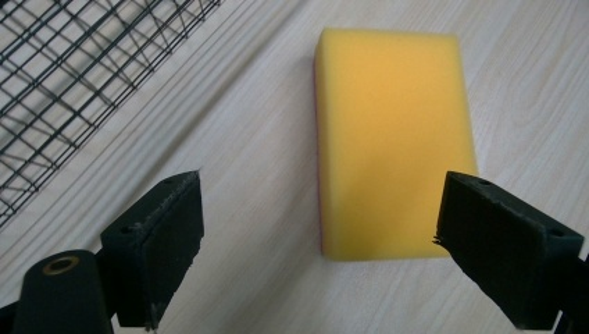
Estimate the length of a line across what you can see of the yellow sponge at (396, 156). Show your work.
Actual size: about 10.6 cm
Endpoints: (392, 32), (400, 256)
Apparent size = sqrt((400 - 392)^2 + (256 - 32)^2) = 224 px
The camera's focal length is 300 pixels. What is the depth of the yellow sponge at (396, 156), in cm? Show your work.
Distance = focal length * actual size / apparent size = 300 * 10.6 / 224 = 14.2 cm
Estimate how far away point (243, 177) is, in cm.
15.6
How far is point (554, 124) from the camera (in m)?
0.18
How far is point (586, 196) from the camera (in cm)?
17.7
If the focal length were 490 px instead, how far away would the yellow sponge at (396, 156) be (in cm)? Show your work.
Distance = focal length * actual size / apparent size = 490 * 10.6 / 224 = 23.2 cm
